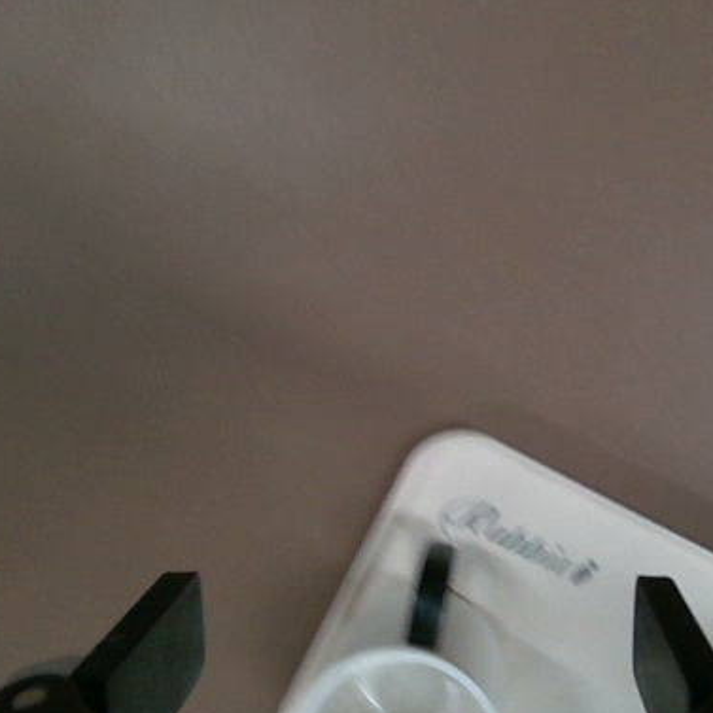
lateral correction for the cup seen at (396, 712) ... left
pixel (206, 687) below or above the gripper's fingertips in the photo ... below
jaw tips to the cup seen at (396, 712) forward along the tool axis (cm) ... 23.0
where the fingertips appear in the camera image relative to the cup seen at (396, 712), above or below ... above
